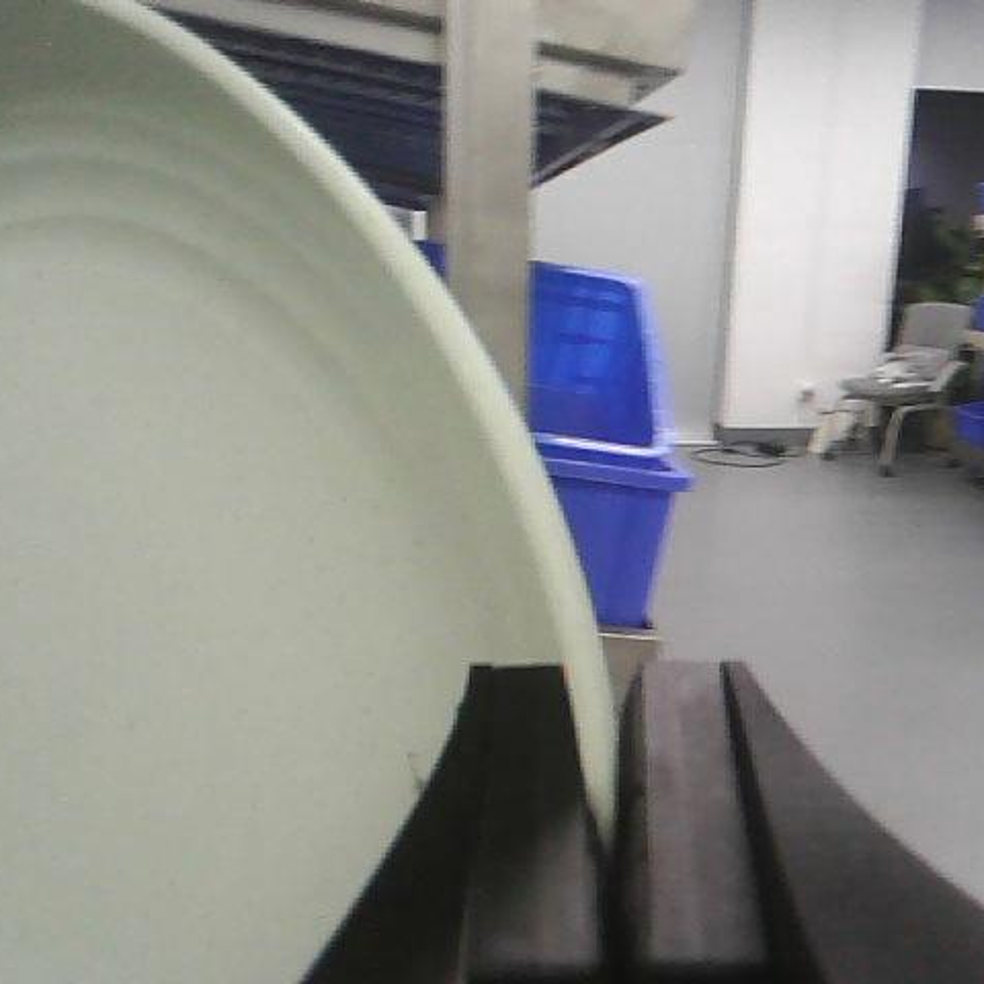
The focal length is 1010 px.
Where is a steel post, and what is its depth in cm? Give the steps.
Position in the image: (490, 206)
Endpoints: (443, 202), (529, 203)
Span in the image = √((529 − 443)² + (203 − 202)²) = 86 px
Actual span ≈ 6.4 cm
Depth = focal length × actual span / span in the image = 1010 × 6.4 / 86 = 75.2 cm
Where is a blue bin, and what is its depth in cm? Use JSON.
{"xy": [599, 482], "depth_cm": 86.9}
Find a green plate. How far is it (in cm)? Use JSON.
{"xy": [199, 575], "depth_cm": 14.7}
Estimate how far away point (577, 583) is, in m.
0.11
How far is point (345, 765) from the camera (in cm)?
13.7
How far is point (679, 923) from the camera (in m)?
0.07
